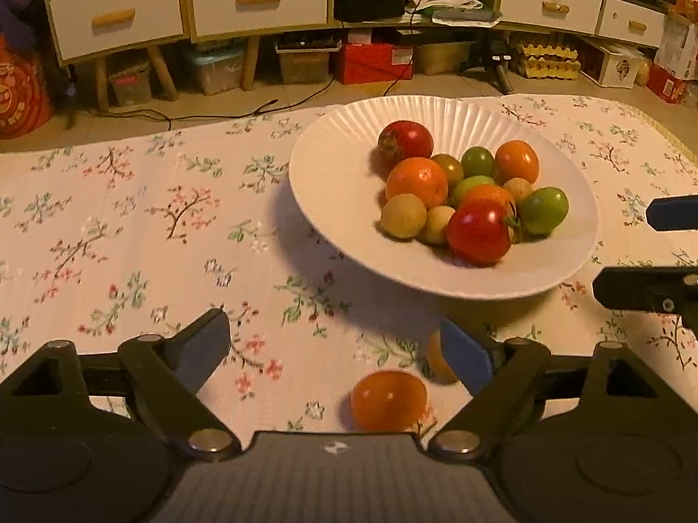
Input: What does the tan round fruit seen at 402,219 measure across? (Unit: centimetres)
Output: 2.7 cm
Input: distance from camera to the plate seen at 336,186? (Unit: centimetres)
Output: 27.2 cm
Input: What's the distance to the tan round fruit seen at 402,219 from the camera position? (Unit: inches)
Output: 9.4 in
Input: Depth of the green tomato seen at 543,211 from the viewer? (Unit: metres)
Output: 0.233 m
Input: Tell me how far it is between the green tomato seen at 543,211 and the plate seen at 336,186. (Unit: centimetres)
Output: 13.2 cm
